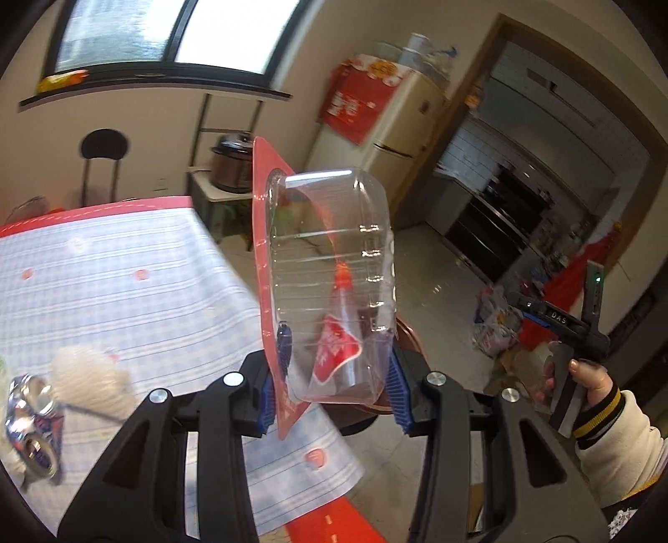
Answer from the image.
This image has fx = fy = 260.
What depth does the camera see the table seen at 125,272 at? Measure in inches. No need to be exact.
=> about 13 in
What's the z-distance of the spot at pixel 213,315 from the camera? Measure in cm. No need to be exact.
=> about 34 cm
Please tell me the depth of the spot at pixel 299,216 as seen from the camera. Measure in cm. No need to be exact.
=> about 9 cm
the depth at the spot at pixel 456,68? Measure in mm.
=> about 1209 mm
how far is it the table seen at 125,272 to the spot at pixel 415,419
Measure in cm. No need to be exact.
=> about 45 cm
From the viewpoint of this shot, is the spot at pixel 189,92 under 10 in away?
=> no
